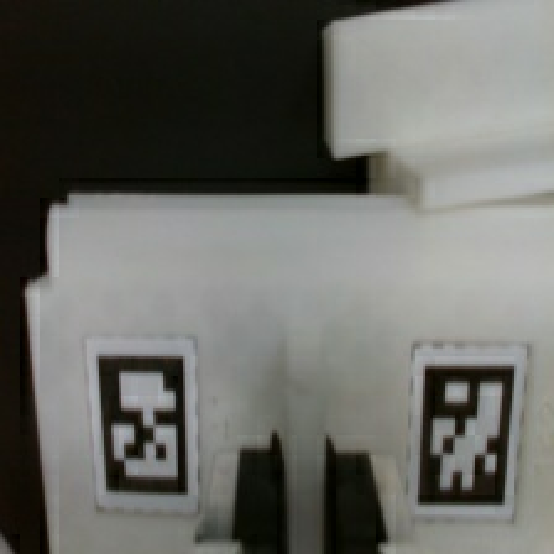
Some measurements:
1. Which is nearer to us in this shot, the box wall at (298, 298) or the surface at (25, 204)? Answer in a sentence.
The nearer one is the box wall at (298, 298).
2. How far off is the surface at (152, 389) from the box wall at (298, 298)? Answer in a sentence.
That's roughly 3.3 centimeters.
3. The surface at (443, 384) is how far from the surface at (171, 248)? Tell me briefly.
About 5.9 centimeters.
